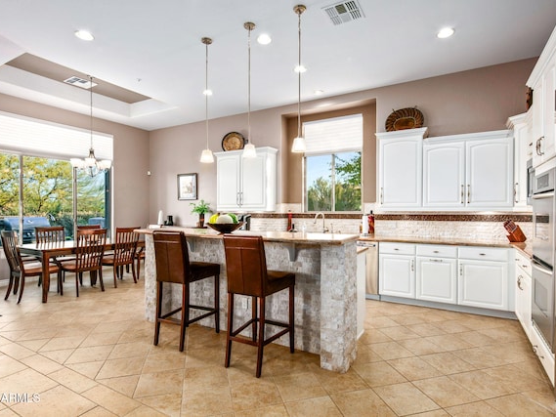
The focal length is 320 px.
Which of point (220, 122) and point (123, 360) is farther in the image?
point (220, 122)

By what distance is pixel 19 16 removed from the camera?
123 inches

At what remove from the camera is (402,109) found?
464 centimetres

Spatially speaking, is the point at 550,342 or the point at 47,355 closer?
the point at 550,342

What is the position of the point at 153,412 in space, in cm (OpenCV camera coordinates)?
(-78, 129, 202)

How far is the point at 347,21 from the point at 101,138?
218 inches

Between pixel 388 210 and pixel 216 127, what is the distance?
12.6ft

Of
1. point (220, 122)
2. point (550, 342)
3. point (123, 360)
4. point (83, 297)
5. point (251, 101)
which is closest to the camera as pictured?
point (550, 342)

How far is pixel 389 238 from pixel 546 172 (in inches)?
84.2

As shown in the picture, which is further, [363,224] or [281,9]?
[363,224]

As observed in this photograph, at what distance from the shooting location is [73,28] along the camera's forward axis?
336 centimetres

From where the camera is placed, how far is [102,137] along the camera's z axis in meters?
6.63

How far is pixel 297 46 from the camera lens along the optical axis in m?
3.68

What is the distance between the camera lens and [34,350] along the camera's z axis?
9.48 ft

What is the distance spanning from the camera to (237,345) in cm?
300

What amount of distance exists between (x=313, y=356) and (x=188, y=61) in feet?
12.3

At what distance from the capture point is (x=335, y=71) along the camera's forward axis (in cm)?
433

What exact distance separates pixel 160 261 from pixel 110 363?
90 centimetres

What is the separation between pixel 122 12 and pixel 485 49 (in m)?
3.97

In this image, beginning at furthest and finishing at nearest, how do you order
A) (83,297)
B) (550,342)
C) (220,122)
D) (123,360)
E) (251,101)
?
(220,122), (251,101), (83,297), (123,360), (550,342)

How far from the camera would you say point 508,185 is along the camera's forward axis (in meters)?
3.77

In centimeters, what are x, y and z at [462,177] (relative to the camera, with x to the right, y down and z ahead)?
(236, -40, 404)

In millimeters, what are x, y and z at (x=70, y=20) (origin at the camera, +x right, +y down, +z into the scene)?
(-2059, -1876, 3198)
